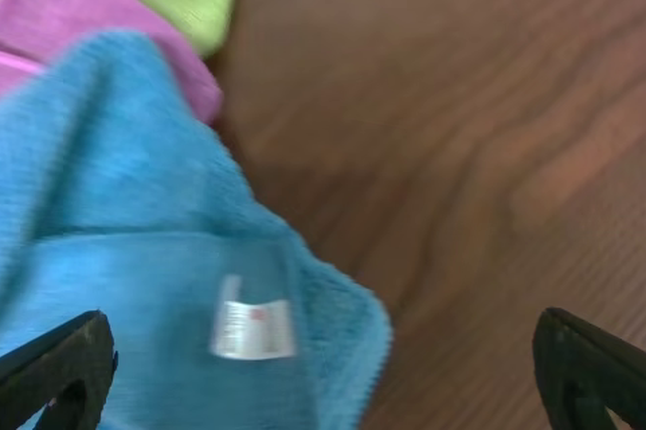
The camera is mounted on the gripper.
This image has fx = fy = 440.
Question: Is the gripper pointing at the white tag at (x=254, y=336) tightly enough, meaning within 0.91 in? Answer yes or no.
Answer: no

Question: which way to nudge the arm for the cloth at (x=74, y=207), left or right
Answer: left

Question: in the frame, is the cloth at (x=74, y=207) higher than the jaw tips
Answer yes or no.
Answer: yes

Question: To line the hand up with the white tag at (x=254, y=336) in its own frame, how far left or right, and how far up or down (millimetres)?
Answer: 20 to the left; 32 down

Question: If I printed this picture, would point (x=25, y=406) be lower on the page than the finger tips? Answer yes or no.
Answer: yes

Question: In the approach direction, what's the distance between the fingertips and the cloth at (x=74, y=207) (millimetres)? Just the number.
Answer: 67

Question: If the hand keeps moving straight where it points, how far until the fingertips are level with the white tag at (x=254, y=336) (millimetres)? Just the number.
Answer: 37

